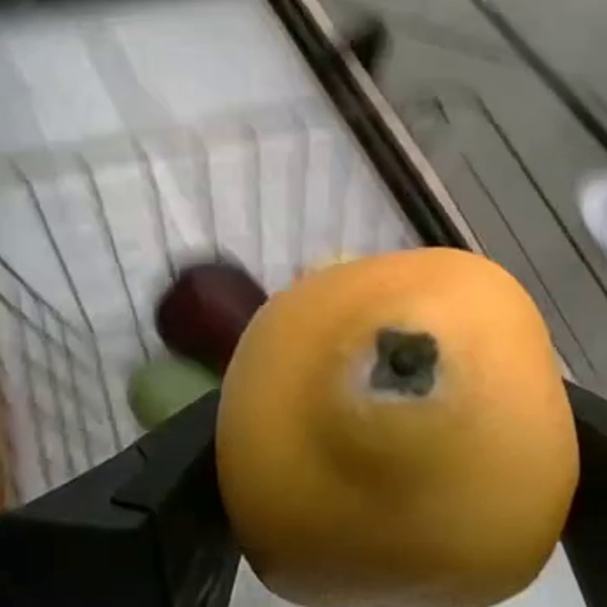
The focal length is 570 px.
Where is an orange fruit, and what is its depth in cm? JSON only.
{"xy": [395, 422], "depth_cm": 6.7}
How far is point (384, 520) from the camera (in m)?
0.07
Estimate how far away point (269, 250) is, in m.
0.42
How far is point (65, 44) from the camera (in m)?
0.48
